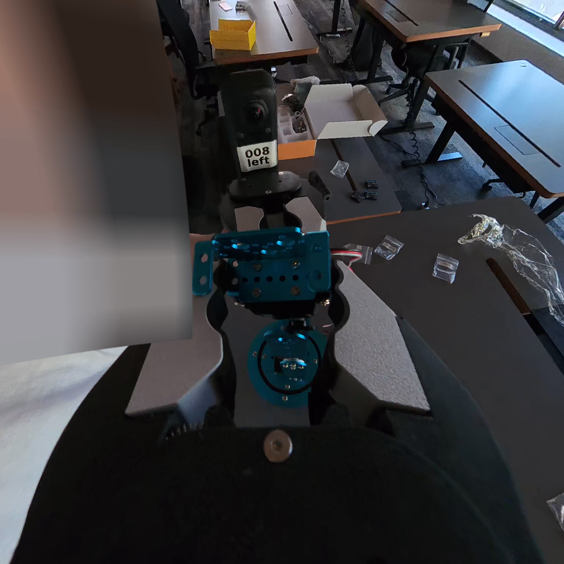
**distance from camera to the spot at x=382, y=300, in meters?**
0.454 m.

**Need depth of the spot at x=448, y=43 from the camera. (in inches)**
About 73.0 in from the camera.

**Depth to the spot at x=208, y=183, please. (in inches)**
Somewhere near 83.5 in.

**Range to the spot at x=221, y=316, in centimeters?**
10.6 cm.

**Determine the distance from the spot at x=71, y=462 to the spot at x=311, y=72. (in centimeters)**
It's about 415.4 cm.

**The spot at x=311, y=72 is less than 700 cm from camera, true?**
Yes

